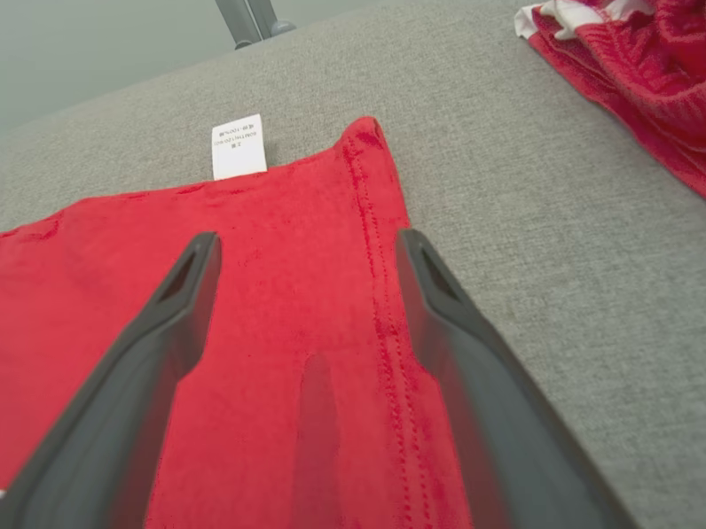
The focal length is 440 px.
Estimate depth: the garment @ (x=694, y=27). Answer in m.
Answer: 0.154 meters
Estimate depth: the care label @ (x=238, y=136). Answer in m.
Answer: 0.216 meters
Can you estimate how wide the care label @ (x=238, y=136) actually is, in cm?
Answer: 2.5 centimeters
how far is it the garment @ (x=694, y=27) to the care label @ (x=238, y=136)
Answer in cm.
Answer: 18.8 centimeters
